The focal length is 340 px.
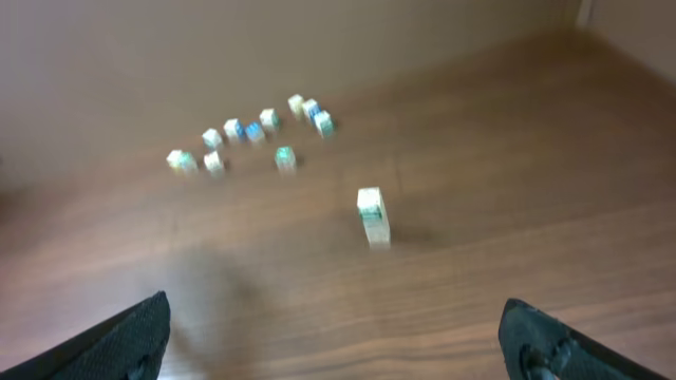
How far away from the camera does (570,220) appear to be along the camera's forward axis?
46.1cm

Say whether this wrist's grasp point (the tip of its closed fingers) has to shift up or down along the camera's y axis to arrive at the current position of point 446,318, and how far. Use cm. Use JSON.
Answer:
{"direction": "down", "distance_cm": 12.3}

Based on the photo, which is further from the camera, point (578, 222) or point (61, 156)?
point (61, 156)

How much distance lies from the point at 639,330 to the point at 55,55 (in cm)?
109.1

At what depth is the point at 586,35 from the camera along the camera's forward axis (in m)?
0.740

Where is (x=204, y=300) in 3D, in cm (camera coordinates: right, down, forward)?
(-20.4, 17.4, 53.4)

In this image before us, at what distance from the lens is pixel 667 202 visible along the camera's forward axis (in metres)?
0.443

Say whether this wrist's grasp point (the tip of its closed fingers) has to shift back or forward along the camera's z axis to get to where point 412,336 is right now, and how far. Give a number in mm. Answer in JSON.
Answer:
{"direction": "forward", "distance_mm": 321}

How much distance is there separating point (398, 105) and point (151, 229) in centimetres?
57.6

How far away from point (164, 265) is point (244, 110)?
17.22 inches

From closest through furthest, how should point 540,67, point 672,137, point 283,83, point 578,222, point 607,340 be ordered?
point 607,340 → point 578,222 → point 672,137 → point 540,67 → point 283,83

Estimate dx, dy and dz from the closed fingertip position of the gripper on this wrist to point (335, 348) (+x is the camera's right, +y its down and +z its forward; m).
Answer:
(0.001, 0.166, 0.335)

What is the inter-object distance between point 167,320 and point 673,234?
560mm

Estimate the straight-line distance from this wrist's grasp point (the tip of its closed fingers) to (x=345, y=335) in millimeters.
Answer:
375

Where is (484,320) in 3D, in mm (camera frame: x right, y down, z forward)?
(178, 156, 406)

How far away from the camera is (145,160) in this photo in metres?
0.877

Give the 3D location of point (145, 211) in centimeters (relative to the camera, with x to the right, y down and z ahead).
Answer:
(-40.6, 4.7, 73.0)

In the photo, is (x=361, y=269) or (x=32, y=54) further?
(x=32, y=54)

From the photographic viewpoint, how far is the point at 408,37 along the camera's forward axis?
78.3 cm

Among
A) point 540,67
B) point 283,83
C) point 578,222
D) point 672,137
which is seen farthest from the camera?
point 283,83

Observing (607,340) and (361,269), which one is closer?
(607,340)

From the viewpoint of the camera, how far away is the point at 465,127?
0.643 metres

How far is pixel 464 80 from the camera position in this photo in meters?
0.743

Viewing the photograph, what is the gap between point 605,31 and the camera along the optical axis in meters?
0.719

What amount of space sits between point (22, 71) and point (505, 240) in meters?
1.021

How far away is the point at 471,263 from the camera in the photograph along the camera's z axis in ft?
1.501

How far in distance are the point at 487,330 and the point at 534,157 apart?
302 mm
